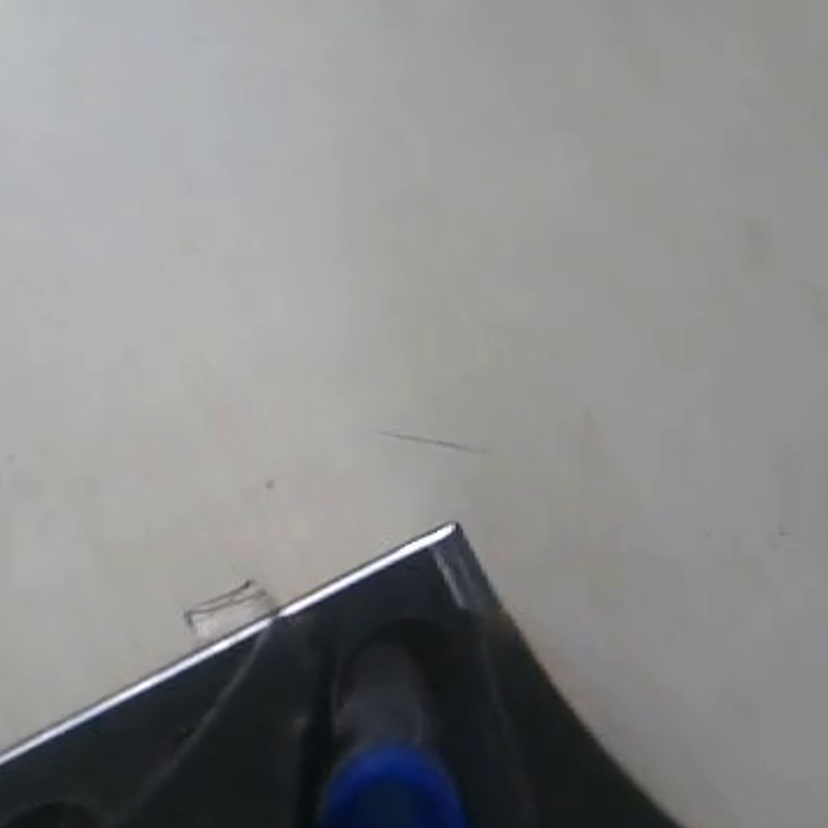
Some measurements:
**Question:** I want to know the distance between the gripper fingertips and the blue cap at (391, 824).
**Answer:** That's about 1.2 in.

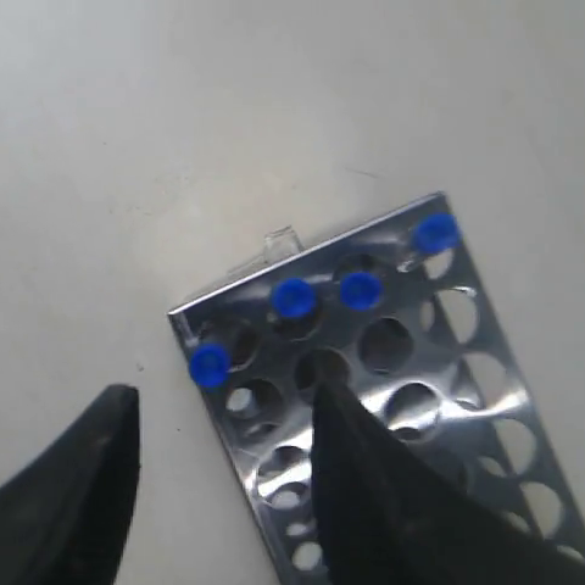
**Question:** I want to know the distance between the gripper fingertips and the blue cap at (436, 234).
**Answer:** That's about 3.9 in.

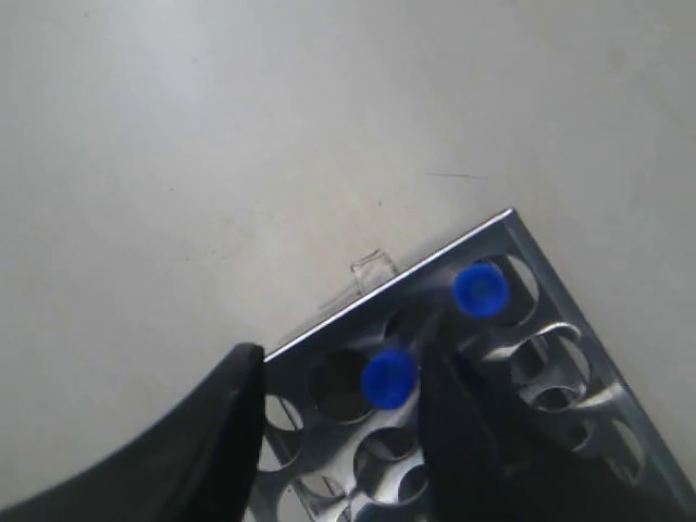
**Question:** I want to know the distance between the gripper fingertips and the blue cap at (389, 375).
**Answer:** That's about 0.4 in.

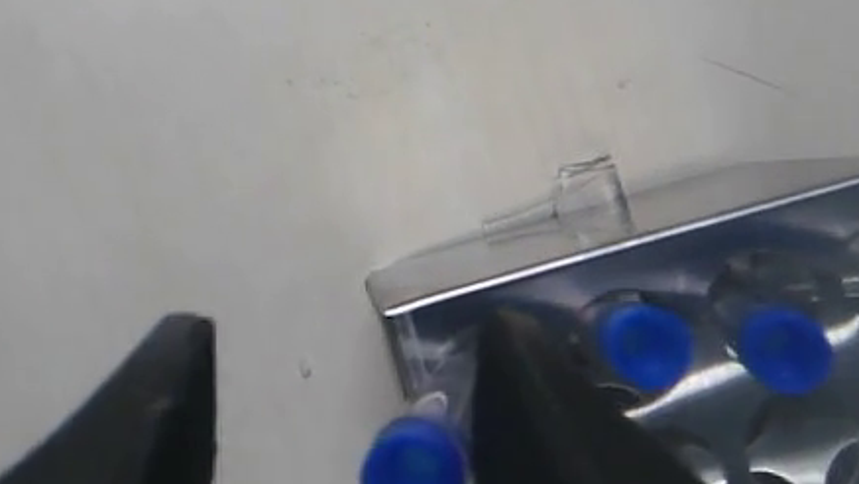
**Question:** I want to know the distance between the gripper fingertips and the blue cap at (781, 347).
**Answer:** That's about 2.8 in.

